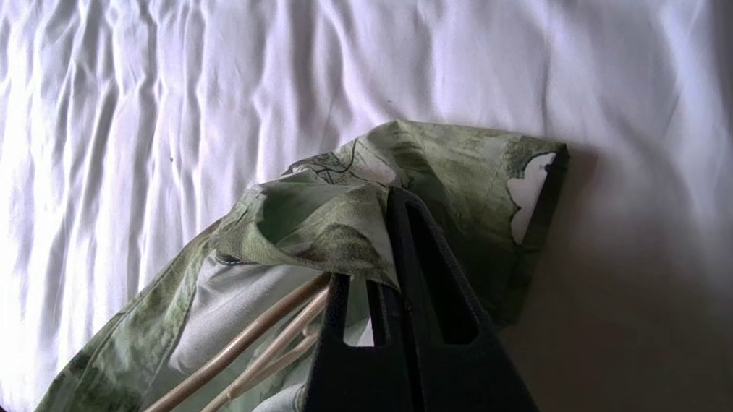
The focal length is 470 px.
| the spot at pixel x=598, y=287 vs the spot at pixel x=1, y=298 nearer | The spot at pixel x=598, y=287. |
| depth of the spot at pixel x=702, y=369 | 0.20 meters. |
| sensor-to-spot at pixel x=613, y=93 distance | 0.22 meters. |
| distance camera to the spot at pixel x=480, y=146 | 0.24 meters. |
